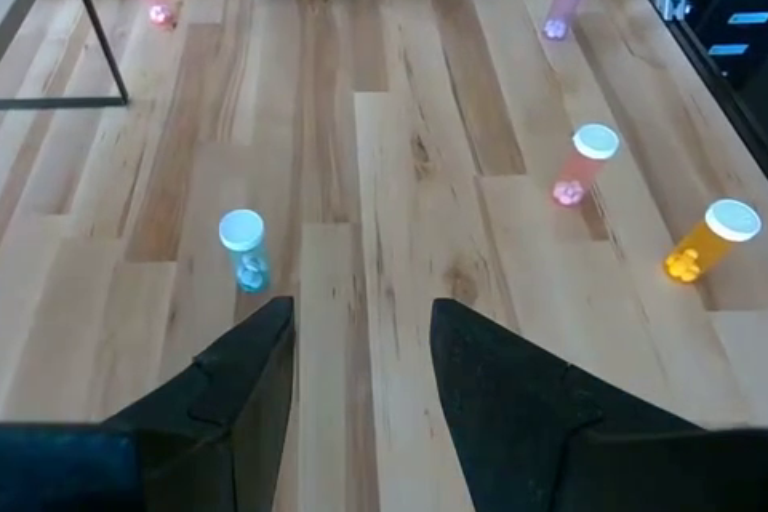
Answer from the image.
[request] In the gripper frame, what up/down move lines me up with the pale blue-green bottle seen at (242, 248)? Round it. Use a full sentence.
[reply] The up/down offset of the pale blue-green bottle seen at (242, 248) from the tool axis, in the gripper frame, is 6cm down.
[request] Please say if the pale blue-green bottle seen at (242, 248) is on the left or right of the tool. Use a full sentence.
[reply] From the hand's current position, the pale blue-green bottle seen at (242, 248) is to the left.
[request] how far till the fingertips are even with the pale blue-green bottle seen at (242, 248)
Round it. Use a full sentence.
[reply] The remaining forward travel before the fingers are even with the pale blue-green bottle seen at (242, 248) is 19cm.
